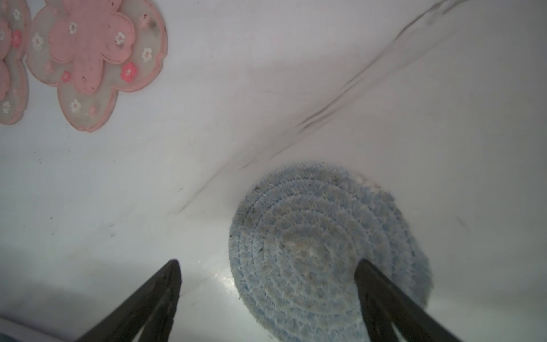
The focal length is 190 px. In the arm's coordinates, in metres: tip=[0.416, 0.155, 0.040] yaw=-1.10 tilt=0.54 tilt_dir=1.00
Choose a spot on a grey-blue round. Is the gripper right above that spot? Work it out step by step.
Grey-blue round: at (316, 219)
Going straight down, the gripper lands at: (276, 247)
Offset right in the image ≈ 0.024 m
Offset up in the image ≈ 0.019 m
Image right, in the arm's axes = (cos(yaw), sin(yaw)) = (cos(-1.10), sin(-1.10)) = (0.454, -0.891)
Image up, in the arm's axes = (-sin(yaw), cos(yaw)) = (0.891, 0.454)
Move = offset right · image right + offset up · image up = 0.024 · (0.454, -0.891) + 0.019 · (0.891, 0.454) = (0.028, -0.013) m
New position = tip + move = (0.416, 0.155) + (0.028, -0.013) = (0.444, 0.142) m
Length of the move = √(0.028² + (-0.013)²) = 0.031 m
Lined up (within 0.02 m)? 0.031 ≥ 0.02, so no
